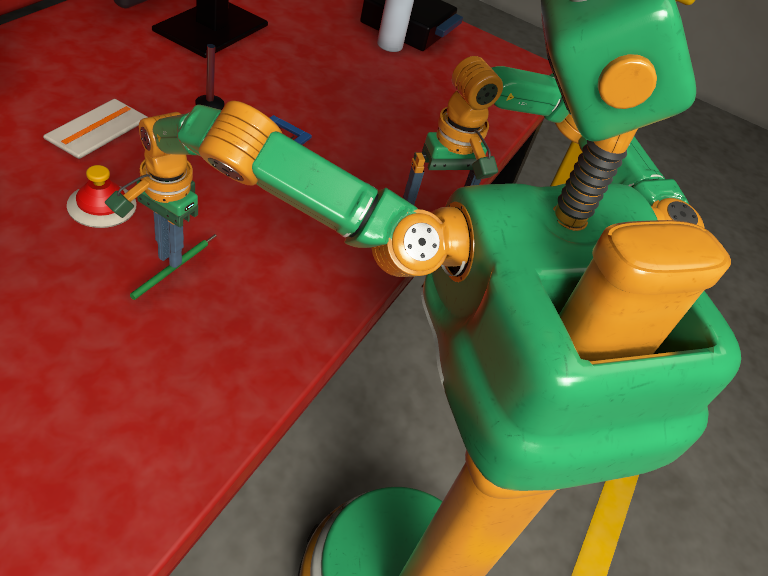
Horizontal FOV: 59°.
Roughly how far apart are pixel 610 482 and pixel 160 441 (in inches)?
55.35

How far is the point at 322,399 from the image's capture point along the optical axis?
75.22 inches

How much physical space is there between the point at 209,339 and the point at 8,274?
0.326 m

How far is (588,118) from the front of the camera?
0.623m

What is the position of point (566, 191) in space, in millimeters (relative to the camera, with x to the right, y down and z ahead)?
(206, -109, 771)

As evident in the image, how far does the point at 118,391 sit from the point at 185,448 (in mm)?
131

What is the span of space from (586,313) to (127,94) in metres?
1.119

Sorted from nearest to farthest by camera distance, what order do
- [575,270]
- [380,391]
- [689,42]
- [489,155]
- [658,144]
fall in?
1. [575,270]
2. [489,155]
3. [380,391]
4. [658,144]
5. [689,42]

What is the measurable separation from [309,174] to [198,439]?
41.7 centimetres

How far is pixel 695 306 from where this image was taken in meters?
0.735

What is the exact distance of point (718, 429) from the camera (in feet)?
6.982

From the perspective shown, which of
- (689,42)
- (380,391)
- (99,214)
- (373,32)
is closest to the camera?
(99,214)

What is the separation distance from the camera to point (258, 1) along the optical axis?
5.881 ft

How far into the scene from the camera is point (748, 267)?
2.724 metres

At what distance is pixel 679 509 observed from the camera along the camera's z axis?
6.249 feet

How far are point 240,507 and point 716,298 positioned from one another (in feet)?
6.203

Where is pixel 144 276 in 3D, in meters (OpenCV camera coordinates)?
(-0.386, -0.019, 1.101)

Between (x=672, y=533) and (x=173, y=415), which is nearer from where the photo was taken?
(x=173, y=415)

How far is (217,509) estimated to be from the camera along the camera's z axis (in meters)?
0.900

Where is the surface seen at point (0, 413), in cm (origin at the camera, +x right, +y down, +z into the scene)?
(-50.4, 16.5, 89.8)

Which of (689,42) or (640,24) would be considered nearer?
(640,24)

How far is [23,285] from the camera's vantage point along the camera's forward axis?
1.042 m

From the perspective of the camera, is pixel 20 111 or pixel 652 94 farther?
pixel 20 111
